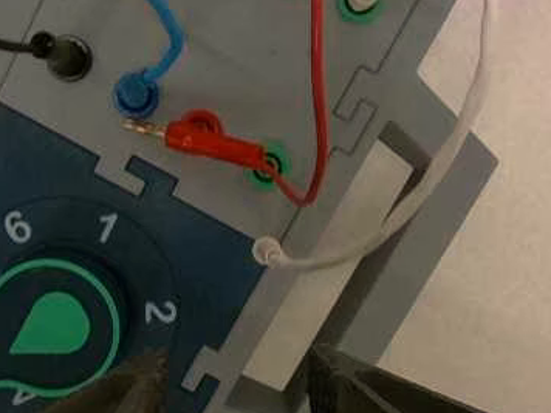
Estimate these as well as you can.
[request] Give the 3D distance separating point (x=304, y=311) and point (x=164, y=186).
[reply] 11.2 centimeters.
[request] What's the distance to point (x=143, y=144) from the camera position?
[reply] 20.2 centimeters.
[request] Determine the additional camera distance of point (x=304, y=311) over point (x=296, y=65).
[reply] 8.5 centimeters.
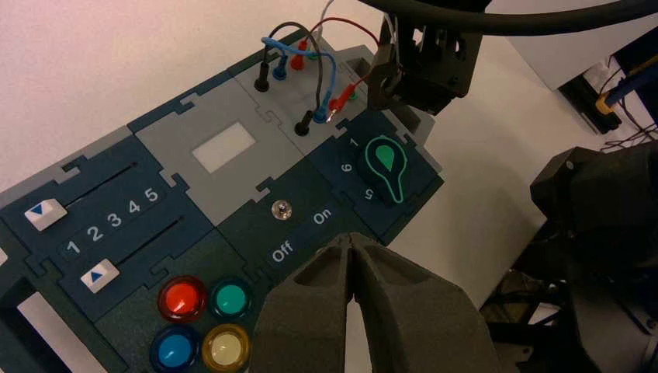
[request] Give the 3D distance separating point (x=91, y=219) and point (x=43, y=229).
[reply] 2.8 centimeters.
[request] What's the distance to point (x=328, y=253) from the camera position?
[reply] 11.3 centimeters.
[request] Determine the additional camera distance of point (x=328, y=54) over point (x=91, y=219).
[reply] 10.9 centimeters.
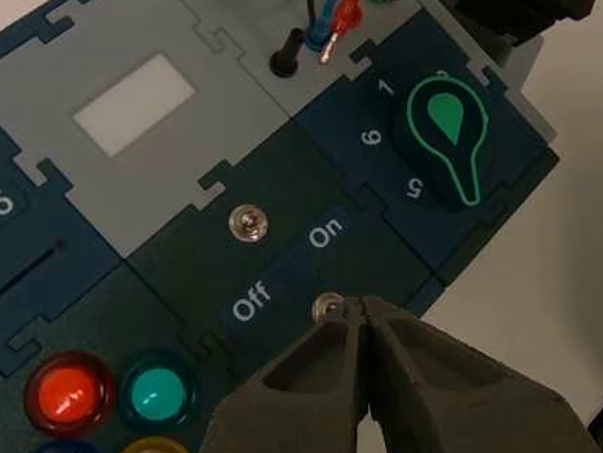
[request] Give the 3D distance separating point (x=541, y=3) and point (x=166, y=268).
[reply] 17.4 centimeters.
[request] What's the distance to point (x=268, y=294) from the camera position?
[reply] 26.3 centimeters.
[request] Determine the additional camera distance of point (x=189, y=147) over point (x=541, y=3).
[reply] 9.4 centimeters.
